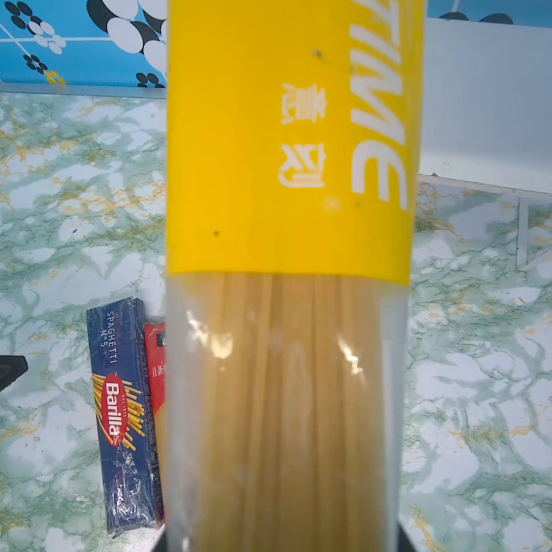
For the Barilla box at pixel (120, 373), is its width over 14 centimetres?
nope
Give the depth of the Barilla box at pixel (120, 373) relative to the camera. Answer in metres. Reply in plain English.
The range from the camera to the Barilla box at pixel (120, 373) is 0.447 metres.
